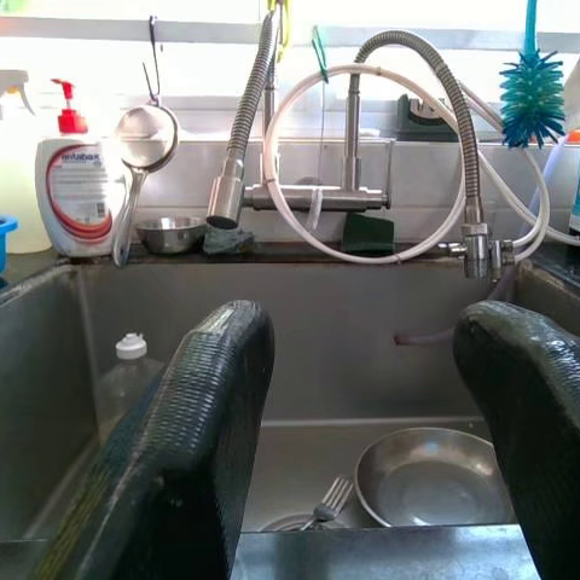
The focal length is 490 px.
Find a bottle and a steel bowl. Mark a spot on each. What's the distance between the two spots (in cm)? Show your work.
Bottle: pixel (3, 144), depth ≈ 52.4 cm
Steel bowl: pixel (164, 235), depth ≈ 54.9 cm
Gap across the image ≈ 19.3 cm
Depth gap = 54.9 - 52.4 = 2.5 cm
Straight-line distance = √(gap across the image² + depth gap²) = √(19.3² + 2.5²) = 19.5 cm
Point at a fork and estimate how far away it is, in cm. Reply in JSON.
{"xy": [334, 502], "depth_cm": 49.1}
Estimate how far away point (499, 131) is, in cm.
46.7
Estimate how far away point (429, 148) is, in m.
0.598
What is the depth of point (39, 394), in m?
0.466
